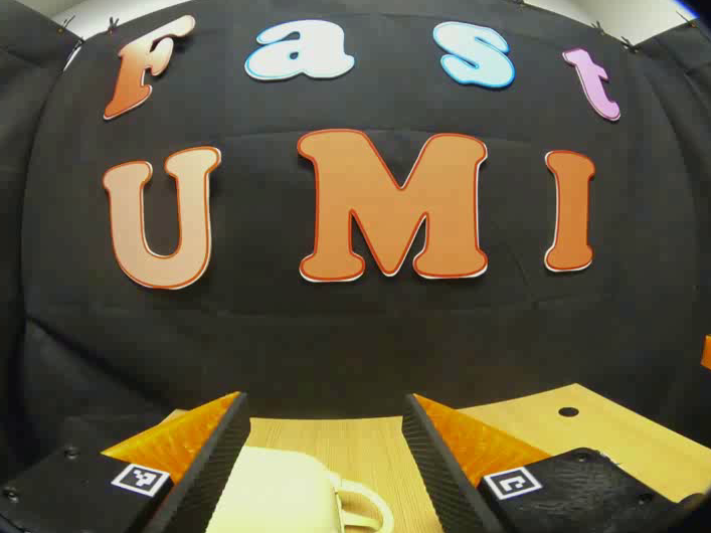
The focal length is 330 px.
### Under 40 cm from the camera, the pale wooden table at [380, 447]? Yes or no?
No

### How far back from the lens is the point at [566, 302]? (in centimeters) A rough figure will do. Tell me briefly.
Estimated at 61 cm.

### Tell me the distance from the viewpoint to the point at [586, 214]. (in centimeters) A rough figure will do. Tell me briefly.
Close to 57 cm.

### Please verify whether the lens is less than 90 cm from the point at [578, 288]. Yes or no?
Yes

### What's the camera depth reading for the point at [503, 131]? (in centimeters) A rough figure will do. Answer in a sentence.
I'd say 55 cm.

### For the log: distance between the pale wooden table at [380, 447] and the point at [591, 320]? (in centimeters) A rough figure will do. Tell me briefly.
Roughly 60 cm in a straight line.

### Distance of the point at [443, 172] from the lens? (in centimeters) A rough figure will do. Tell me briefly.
Maybe 56 cm.

